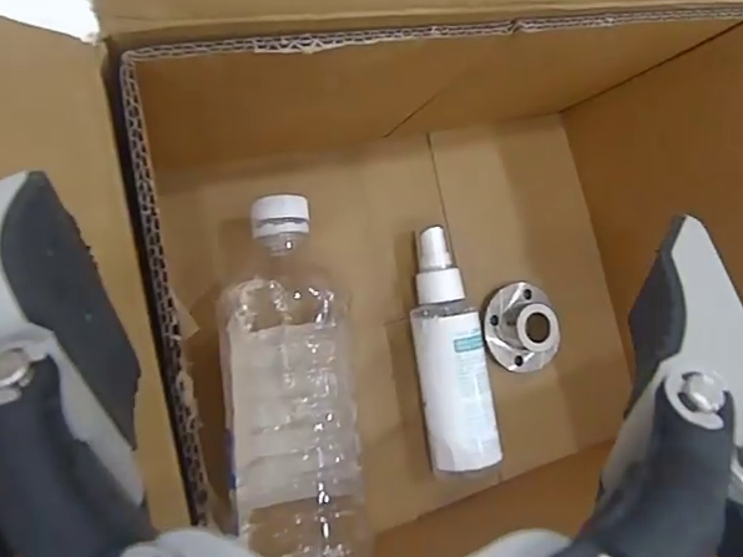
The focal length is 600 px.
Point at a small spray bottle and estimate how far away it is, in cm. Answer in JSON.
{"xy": [446, 327], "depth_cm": 32.0}
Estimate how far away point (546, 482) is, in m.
0.34
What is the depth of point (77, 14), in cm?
33.1
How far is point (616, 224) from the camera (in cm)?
39.3
